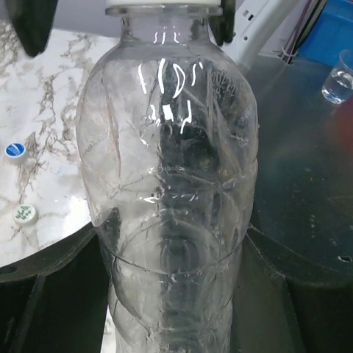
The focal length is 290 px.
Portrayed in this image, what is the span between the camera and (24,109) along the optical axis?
49.8cm

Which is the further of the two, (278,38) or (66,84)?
(278,38)

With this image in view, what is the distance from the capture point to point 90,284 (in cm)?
10.0

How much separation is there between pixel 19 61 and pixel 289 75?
0.600m

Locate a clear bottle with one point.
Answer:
(168, 184)

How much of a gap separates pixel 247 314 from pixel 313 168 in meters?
0.517

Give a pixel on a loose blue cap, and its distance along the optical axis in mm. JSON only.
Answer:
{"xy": [15, 150], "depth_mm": 435}

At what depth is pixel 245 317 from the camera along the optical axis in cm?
9.8

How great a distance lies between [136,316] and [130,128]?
0.058 metres

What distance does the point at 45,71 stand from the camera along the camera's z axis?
21.96 inches

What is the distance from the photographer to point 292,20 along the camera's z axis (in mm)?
681

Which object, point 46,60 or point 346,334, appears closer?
point 346,334

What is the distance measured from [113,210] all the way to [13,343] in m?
0.037

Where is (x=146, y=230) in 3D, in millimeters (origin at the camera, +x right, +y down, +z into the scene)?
(-8, 14, 76)

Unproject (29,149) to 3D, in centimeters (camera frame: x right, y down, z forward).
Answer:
(-23.0, -4.2, 45.6)

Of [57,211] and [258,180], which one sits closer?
[57,211]

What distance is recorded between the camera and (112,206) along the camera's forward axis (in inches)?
3.13

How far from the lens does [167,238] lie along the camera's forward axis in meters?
0.076

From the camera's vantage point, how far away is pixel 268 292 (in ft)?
0.228

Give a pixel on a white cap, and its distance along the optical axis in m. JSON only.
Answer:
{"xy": [24, 214], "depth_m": 0.392}
